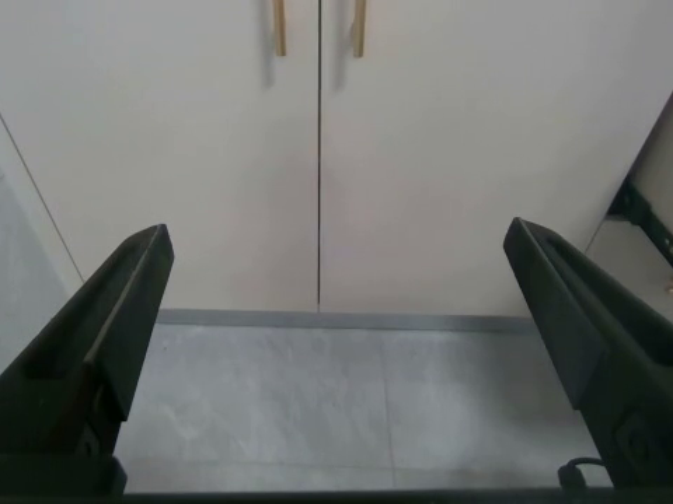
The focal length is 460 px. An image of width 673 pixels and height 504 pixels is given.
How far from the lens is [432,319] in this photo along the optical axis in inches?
38.37

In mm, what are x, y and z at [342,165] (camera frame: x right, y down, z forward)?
(8, -120, 635)

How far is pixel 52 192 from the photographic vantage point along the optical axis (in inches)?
25.47

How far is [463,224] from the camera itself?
72.0cm

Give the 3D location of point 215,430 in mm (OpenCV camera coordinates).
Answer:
(-222, 326, 818)

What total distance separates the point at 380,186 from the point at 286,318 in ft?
1.39

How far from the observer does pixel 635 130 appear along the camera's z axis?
610 mm

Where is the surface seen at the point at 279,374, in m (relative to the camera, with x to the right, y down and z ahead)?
(-0.114, 0.244, 0.905)

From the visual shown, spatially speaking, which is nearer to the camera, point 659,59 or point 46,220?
point 659,59

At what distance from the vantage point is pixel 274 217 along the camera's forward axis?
697mm

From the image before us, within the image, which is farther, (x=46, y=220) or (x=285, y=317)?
(x=285, y=317)

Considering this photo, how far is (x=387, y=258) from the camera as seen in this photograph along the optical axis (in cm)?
76.8

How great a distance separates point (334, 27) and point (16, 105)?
0.41 metres

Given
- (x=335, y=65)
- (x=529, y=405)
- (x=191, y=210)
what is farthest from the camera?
(x=529, y=405)

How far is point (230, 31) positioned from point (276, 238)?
0.32m

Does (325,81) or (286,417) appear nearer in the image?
(325,81)

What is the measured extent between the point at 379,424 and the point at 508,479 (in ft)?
0.75

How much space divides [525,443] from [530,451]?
0.053 ft

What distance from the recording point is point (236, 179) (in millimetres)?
645

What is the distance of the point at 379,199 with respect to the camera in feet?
2.23

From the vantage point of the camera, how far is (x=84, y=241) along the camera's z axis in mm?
720

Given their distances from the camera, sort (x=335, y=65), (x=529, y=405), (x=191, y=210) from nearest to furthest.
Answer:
(x=335, y=65)
(x=191, y=210)
(x=529, y=405)

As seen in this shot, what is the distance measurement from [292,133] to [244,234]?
19.9 cm
